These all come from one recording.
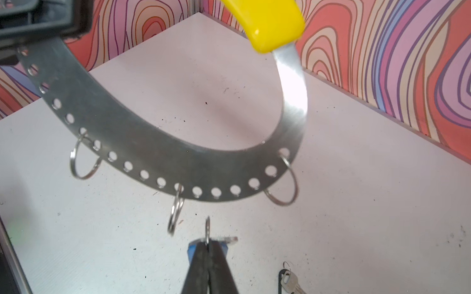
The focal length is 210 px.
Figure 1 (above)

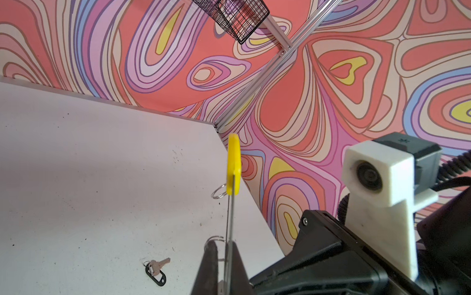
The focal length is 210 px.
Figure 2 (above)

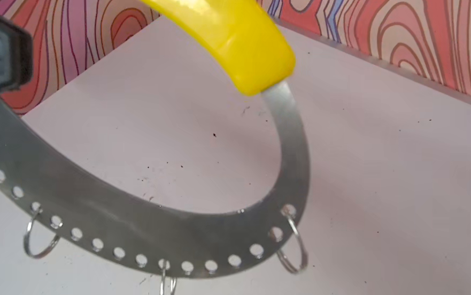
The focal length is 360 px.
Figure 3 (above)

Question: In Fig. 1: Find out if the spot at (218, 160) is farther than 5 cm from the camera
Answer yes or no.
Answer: yes

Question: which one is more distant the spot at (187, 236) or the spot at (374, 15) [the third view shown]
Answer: Probably the spot at (374, 15).

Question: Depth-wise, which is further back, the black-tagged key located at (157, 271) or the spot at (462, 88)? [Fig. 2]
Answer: The spot at (462, 88), by depth.

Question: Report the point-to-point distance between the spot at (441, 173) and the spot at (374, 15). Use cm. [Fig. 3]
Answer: Around 27.5 cm, point to point.

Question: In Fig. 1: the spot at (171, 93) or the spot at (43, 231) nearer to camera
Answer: The spot at (43, 231), it seems.

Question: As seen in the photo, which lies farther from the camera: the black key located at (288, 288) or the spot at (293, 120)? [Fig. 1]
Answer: It's the black key located at (288, 288).

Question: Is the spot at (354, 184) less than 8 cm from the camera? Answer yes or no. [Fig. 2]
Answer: no

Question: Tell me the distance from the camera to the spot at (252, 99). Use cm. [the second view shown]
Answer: 95.3 cm.

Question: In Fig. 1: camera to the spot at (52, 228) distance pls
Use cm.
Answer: 32.9 cm or so.

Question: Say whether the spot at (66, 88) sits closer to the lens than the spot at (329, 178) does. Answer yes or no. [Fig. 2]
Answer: yes

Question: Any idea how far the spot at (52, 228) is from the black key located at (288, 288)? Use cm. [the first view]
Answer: 39.1 cm or so.

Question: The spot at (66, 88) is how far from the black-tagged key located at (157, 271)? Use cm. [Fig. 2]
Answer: My estimate is 48.7 cm.

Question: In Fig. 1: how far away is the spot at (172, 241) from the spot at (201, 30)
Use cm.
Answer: My estimate is 59.1 cm.

